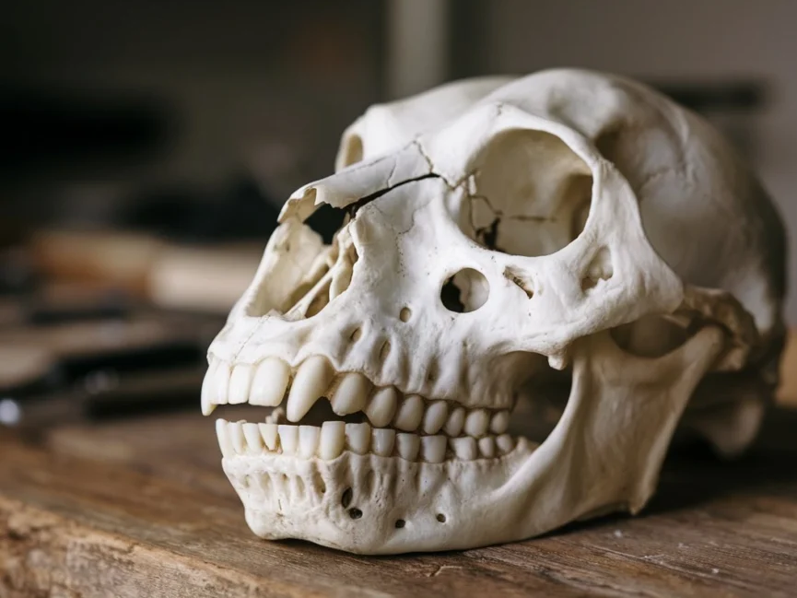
<question>What's the camera depth reading for the white skull at (533, 310)? Use cm.</question>
<answer>45.8 cm</answer>
<question>From this vantage point, how far off is the point at (605, 358)? Use cm.</question>
<answer>47.8 cm</answer>
<question>Is it more than 20 cm from the camera to the point at (418, 299)? (yes/no)</question>
<answer>Yes</answer>
<question>What distance separates the point at (649, 186) from the camera? Use cm.</question>
<answer>50.3 cm</answer>
<question>How far is the white skull at (533, 310) to the point at (649, 186)? Use cm.</question>
<answer>6.9 cm</answer>
<question>Quick sanity check: the point at (649, 361) more than 40 cm out from the camera? (yes/no)</question>
<answer>Yes</answer>
